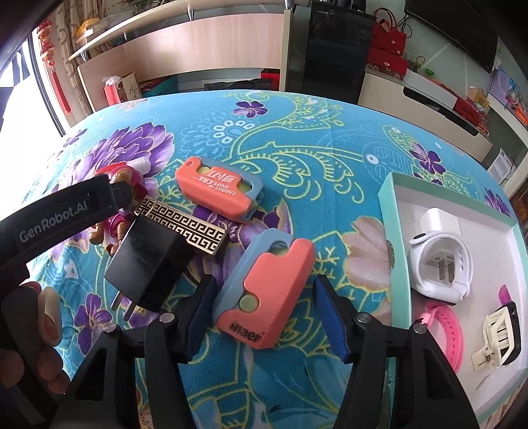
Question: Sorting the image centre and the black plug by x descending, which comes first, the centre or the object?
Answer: the centre

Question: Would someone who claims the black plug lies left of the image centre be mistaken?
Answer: no

